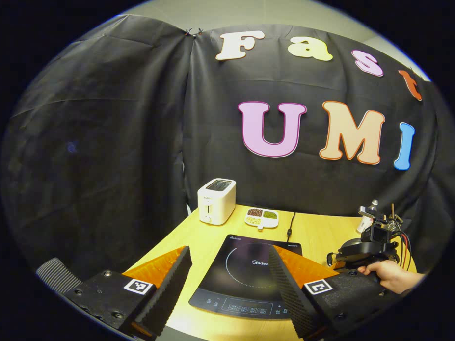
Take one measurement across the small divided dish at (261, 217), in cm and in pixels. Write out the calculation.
Real span ≈ 15.2 cm
Edges: (245, 216), (278, 221)
Span in pixels = √((278 − 245)² + (221 − 216)²) = 33 px
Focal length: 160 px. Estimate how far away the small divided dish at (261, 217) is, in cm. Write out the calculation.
Distance from the camera = focal length × real span / span in pixels = 160 × 15.2 / 33 = 73.7 cm
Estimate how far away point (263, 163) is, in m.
0.73
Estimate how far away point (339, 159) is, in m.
0.58
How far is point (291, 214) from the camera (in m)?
0.72
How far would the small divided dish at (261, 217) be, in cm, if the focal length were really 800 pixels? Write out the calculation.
Distance from the camera = focal length × real span / span in pixels = 800 × 15.2 / 33 = 368.5 cm
